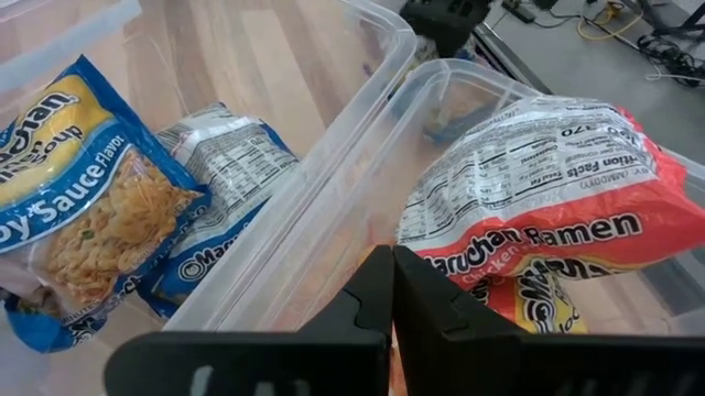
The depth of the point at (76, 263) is 6.2 in.
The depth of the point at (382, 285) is 3.0 in.
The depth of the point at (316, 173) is 5.9 in.
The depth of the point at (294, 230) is 5.3 in.
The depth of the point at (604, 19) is 97.5 in.
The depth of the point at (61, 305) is 6.1 in.
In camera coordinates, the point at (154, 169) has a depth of 7.9 in.
